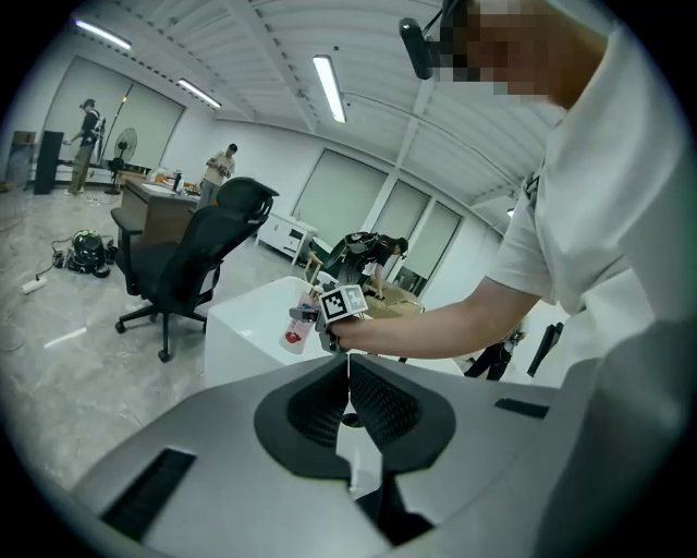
Point to a bottle. Not visible? Then just say unknown.
column 295, row 328
